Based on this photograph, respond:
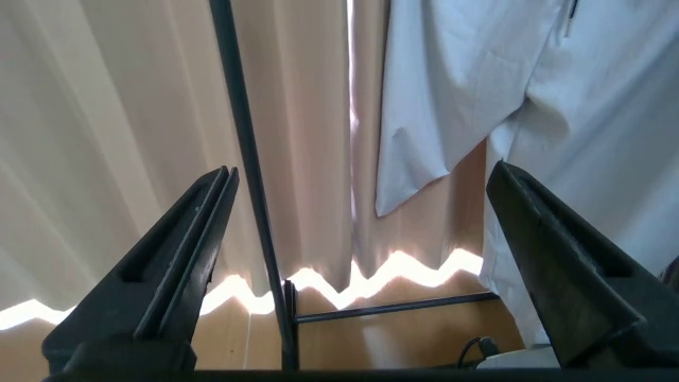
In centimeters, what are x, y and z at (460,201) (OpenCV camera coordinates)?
(27.0, 2.0, 76.0)

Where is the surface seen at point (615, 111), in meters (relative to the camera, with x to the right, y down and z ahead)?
(0.302, -0.087, 0.375)

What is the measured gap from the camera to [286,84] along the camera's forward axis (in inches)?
24.68

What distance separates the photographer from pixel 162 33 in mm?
541

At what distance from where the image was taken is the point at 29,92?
57.9 centimetres

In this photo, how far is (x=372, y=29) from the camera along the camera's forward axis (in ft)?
1.760

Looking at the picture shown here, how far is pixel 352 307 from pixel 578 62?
2.230 ft

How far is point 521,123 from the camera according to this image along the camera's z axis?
47.1 centimetres

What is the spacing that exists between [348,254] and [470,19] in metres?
0.553

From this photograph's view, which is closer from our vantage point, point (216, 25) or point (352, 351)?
point (216, 25)

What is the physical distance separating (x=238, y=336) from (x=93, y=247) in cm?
39.1

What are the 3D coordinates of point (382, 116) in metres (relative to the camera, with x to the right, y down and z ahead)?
(0.081, -0.135, 0.621)

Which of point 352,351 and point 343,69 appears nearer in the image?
point 343,69

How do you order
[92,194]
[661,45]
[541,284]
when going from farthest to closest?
[92,194] → [661,45] → [541,284]

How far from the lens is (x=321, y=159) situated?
0.694 metres

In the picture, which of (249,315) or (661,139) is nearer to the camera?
(661,139)

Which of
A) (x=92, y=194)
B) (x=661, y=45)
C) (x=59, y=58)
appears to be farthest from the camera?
(x=92, y=194)

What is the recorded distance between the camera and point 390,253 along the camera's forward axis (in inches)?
36.04

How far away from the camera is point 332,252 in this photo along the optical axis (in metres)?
0.842

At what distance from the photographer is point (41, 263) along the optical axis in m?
0.807

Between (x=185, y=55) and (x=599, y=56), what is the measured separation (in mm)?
557

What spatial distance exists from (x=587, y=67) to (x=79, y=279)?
1.088m

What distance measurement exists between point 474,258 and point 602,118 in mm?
555
